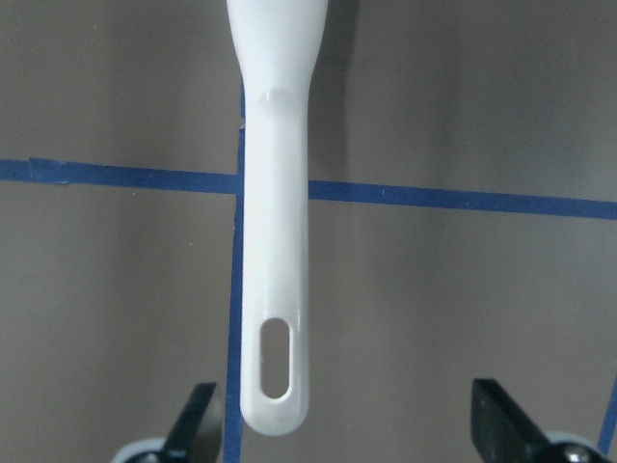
So how far away from us is point 139,449 in this picture?
Approx. 0.254 m.
how far away is point 581,400 from the camera in this shot
Approx. 0.283 m.
Depth-wise, point 583,347 or point 235,96: which comes first?
Point 235,96.
What is the distance between point 139,449 and point 171,244, measured point to point?
Approx. 0.123 m.
Pick the nearer of point 247,21 and point 171,244.
Point 247,21.
distance from camera to point 406,153?
Approx. 0.232 m.
Point 406,153 from point 583,347, distance?
Approx. 0.167 m.
